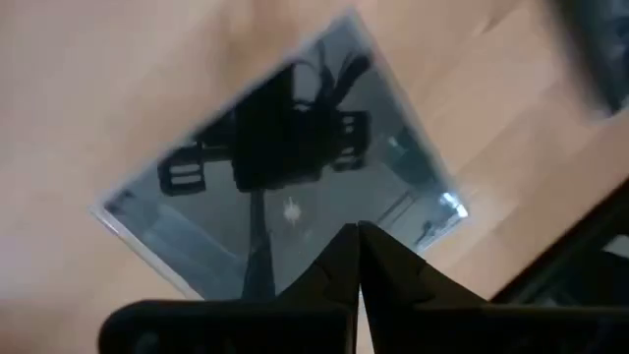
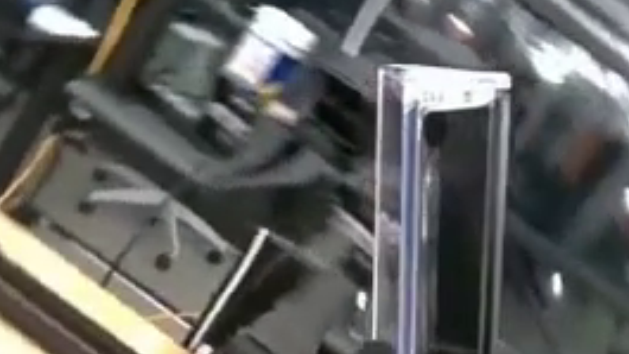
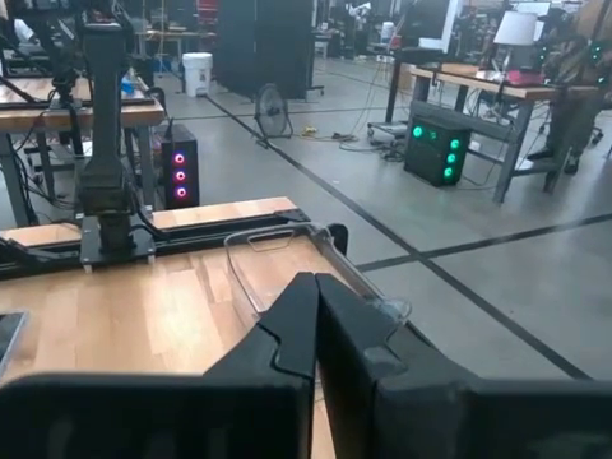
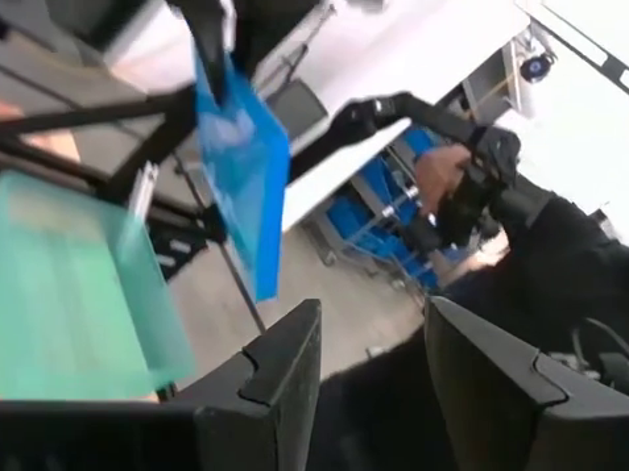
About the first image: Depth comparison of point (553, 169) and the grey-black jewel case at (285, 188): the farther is point (553, 169).
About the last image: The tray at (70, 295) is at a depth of 0.52 meters.
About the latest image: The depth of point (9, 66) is 2.21 meters.
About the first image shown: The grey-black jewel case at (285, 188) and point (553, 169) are 0.18 meters apart.
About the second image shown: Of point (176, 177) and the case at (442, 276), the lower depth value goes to the case at (442, 276).
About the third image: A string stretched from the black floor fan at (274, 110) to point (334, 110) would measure 1.24 meters.
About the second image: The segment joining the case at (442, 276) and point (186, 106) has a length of 1.20 meters.
